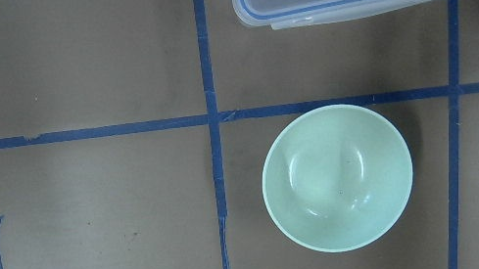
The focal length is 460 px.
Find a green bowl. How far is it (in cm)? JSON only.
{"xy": [337, 173], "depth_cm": 45.9}
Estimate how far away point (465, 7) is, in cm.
42.8
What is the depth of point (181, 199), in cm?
47.1
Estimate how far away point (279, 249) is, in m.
0.48
